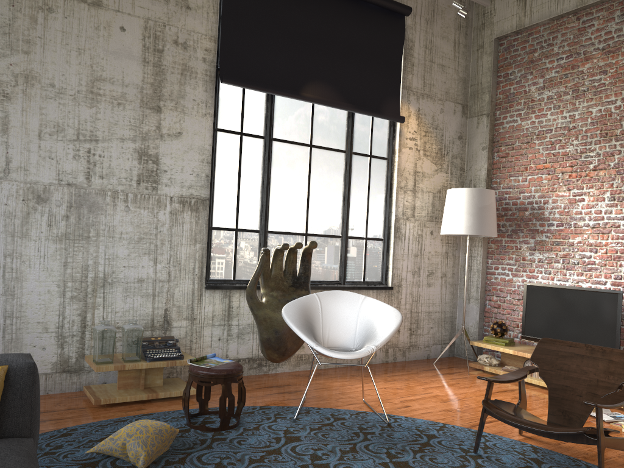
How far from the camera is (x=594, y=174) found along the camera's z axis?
6110mm

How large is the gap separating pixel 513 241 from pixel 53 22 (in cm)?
567

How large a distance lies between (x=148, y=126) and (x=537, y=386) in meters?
5.00

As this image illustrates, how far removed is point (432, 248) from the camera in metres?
7.28

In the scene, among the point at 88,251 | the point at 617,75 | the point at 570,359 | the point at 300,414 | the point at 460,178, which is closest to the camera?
the point at 570,359

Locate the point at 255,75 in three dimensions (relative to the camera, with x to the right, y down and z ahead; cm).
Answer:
(-61, -187, 574)

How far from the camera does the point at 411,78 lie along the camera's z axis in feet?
22.9

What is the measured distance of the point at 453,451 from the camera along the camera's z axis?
3911mm

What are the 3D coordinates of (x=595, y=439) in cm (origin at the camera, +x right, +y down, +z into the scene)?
(174, 116, 332)

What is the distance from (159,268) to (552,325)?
4338 millimetres

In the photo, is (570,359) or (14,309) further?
(14,309)

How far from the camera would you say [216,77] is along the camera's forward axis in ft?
18.4

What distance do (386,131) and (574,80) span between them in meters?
2.27

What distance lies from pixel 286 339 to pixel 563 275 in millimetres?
3434

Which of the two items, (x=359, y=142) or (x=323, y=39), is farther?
(x=359, y=142)

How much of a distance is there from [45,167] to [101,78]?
0.96m

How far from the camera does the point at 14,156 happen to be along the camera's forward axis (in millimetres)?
4585

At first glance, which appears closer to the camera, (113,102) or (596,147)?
(113,102)

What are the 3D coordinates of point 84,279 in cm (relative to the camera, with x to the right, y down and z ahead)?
(-207, 25, 492)

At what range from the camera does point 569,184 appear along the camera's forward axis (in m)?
6.36

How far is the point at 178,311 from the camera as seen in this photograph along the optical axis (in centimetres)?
540

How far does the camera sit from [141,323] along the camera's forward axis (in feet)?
17.1

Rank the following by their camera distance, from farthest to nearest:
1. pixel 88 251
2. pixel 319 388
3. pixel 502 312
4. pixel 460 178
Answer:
1. pixel 460 178
2. pixel 502 312
3. pixel 319 388
4. pixel 88 251
